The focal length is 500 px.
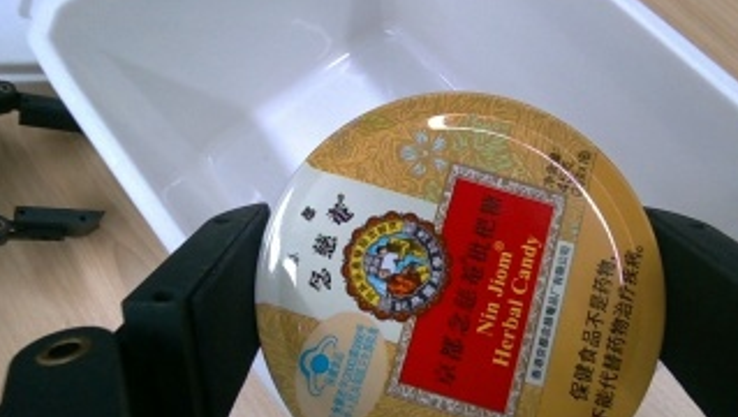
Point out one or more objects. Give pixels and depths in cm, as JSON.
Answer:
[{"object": "empty bin floor", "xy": [304, 91], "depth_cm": 32.0}]

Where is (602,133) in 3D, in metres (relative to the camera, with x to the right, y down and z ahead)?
(0.108, -0.035, 0.225)

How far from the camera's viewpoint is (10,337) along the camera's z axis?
0.292 meters

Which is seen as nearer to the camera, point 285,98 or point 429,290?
point 429,290

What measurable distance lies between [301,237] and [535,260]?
0.040m

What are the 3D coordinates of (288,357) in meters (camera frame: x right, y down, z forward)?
(-0.013, 0.025, 0.084)

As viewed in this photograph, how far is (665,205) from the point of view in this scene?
21.9 cm

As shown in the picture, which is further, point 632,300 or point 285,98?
point 285,98

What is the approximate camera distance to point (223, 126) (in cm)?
30.6

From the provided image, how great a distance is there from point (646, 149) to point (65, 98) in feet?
0.737

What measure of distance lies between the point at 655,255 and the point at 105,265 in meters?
0.298

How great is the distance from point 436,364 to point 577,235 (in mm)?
32

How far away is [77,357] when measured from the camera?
0.064 meters

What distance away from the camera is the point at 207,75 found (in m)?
0.269

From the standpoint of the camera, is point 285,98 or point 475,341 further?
point 285,98

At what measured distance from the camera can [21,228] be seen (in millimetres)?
273

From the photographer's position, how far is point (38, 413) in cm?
5.6

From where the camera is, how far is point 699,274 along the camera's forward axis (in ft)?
0.248
